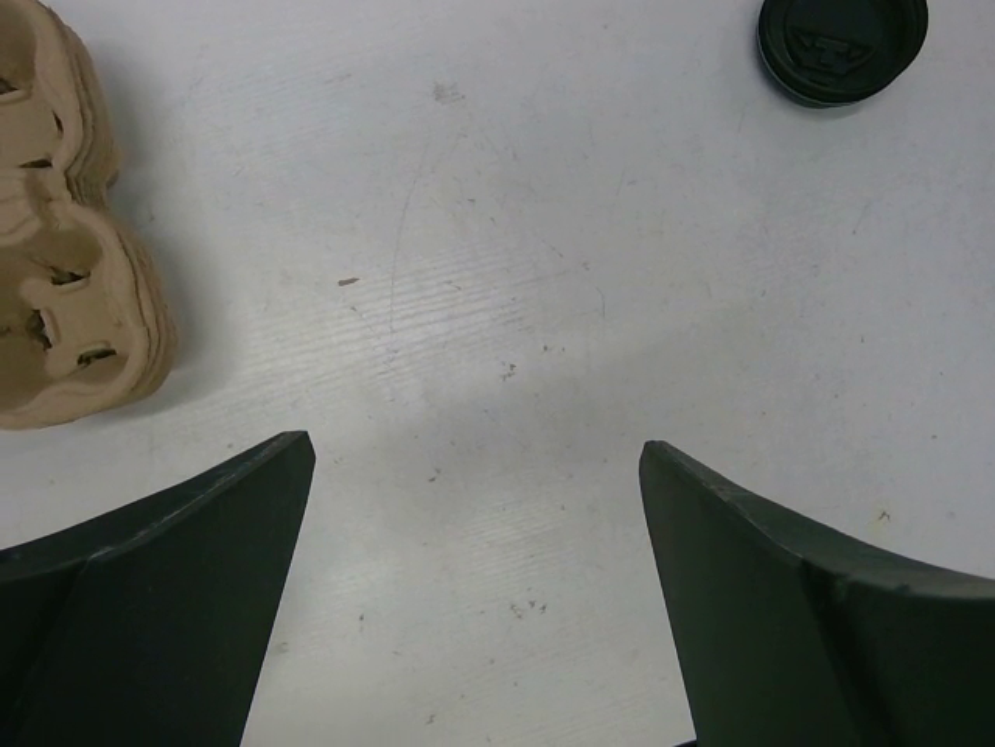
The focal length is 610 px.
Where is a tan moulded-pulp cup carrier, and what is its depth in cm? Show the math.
Pixel: (62, 265)
Edges: (87, 53), (87, 414)
Size in pixels = 414 - 53 = 361 px
True size ≈ 18.8 cm
Depth = focal length * true size / size in pixels = 610 * 18.8 / 361 = 31.8 cm
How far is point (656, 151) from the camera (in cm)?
37.8
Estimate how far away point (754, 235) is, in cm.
38.3
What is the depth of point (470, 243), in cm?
37.5
